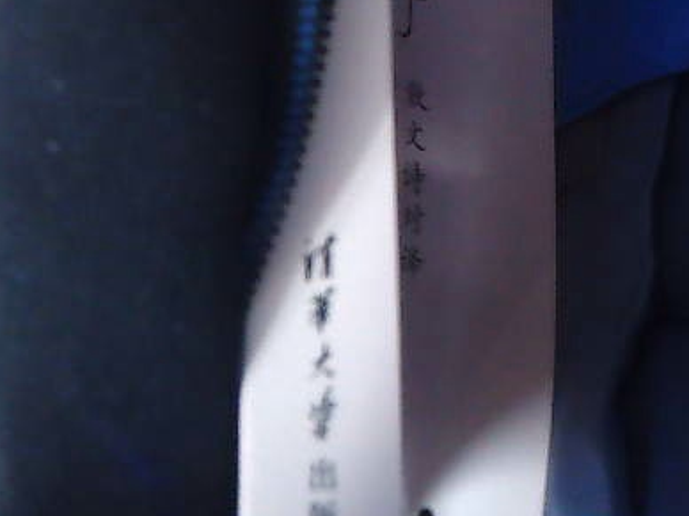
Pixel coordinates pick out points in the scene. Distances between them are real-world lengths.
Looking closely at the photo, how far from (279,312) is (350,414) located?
0.040ft

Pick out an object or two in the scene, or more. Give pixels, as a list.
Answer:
- book (393, 240)

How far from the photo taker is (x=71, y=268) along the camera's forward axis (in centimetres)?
7.8

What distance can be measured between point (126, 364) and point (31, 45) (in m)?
0.030

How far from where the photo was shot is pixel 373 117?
80 mm

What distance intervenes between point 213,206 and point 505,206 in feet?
0.186

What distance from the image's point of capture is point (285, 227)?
0.269 ft

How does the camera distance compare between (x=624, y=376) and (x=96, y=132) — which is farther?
(x=624, y=376)

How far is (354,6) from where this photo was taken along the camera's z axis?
80 millimetres

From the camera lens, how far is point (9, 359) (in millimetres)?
78

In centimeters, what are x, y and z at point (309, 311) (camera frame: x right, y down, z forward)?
(-0.3, 0.5, 8.1)

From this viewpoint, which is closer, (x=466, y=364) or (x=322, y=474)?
(x=322, y=474)

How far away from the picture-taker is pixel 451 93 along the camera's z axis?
0.117 metres

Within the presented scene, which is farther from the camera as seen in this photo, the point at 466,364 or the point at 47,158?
the point at 466,364

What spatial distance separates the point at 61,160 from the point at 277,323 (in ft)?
0.082

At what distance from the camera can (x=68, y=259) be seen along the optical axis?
0.254 ft

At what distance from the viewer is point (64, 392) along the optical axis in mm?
79

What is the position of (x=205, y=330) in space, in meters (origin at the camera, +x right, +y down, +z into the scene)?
(-0.014, 0.007, 0.082)
